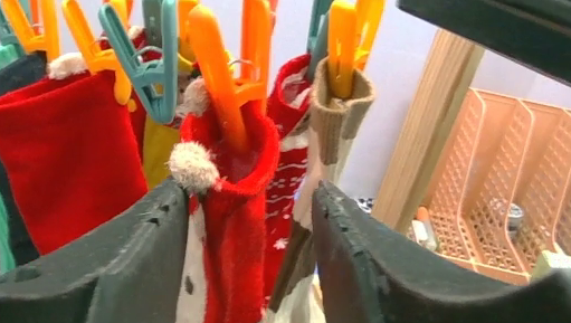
The range from the camera to the spot at pixel column 370, row 197 is 102.3cm.
The range from the camera to the spot at pixel column 83, row 286 is 6.5cm.
The range from the camera to the spot at pixel column 434, row 279 is 7.4cm.
The range from the camera to the spot at pixel column 115, row 105 is 22.8cm.
The range from the camera to the spot at pixel column 399, row 82 is 89.0cm.
